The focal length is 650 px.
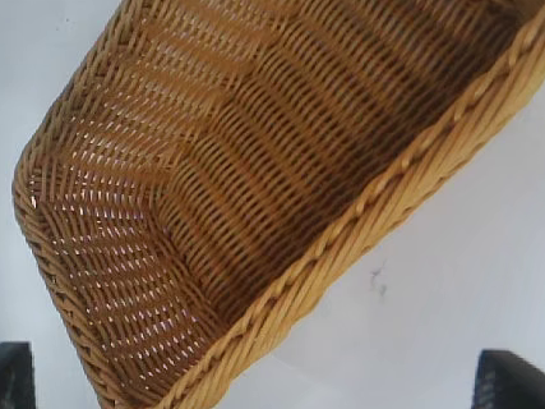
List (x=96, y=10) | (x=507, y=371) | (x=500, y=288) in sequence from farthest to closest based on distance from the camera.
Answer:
(x=96, y=10) > (x=500, y=288) > (x=507, y=371)

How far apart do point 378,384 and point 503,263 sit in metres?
0.080

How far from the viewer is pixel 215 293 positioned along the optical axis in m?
0.367

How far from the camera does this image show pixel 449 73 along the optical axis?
302 mm

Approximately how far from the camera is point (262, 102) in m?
0.363

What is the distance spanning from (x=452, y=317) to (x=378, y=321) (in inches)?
1.41

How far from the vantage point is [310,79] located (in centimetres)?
34.6

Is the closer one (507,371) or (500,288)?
(507,371)

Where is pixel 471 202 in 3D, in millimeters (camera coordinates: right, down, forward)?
(88, -1, 293)

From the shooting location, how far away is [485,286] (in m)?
0.285

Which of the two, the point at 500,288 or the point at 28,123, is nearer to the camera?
the point at 500,288

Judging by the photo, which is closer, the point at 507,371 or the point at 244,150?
the point at 507,371

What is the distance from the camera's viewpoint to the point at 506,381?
0.354 feet

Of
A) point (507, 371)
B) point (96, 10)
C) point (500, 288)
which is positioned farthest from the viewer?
point (96, 10)

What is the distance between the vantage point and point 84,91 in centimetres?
33.3

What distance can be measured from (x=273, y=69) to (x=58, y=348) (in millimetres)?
244

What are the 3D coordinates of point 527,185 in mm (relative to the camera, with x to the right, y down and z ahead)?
(107, -8, 281)

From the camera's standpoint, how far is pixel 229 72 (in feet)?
1.200

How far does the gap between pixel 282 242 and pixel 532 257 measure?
0.404ft

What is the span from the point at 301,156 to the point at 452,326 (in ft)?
0.376

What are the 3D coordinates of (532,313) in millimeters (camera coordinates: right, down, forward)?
(107, 45, 273)

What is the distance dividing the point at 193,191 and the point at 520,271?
18.7 centimetres

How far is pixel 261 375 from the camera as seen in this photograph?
1.133ft
